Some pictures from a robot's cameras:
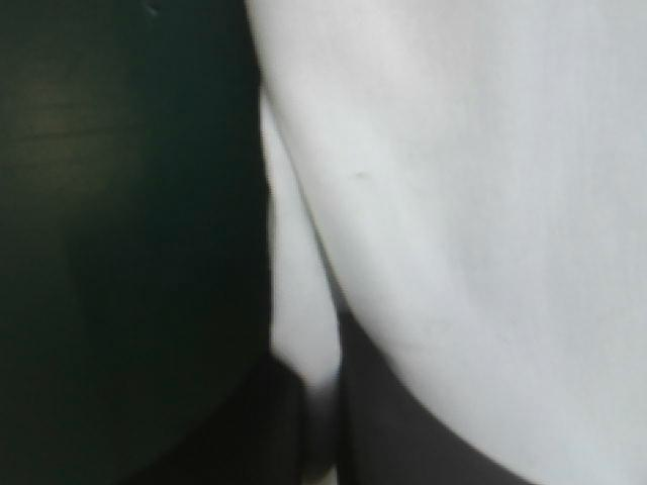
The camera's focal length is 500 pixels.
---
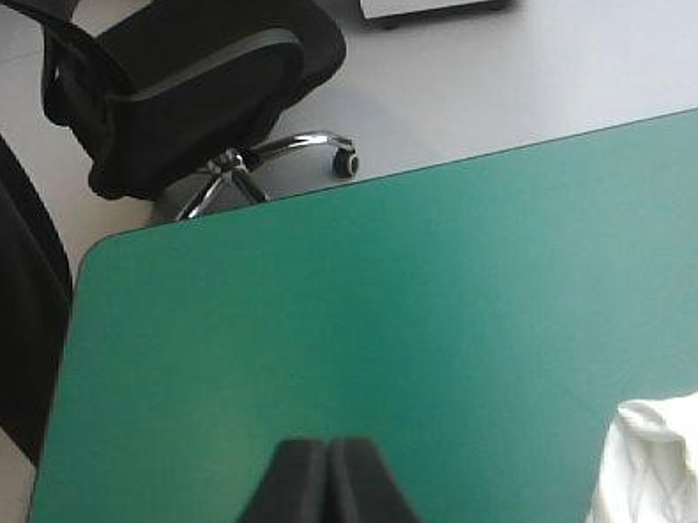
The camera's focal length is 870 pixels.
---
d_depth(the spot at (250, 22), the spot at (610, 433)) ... 992 mm
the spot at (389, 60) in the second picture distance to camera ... 2098 mm
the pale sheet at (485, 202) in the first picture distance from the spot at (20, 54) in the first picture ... 93 mm
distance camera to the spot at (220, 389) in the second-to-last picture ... 117 mm
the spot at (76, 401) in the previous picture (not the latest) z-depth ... 116 mm
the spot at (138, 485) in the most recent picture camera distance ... 606 mm
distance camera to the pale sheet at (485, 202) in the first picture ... 106 mm
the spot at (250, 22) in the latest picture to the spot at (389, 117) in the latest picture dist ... 533 mm
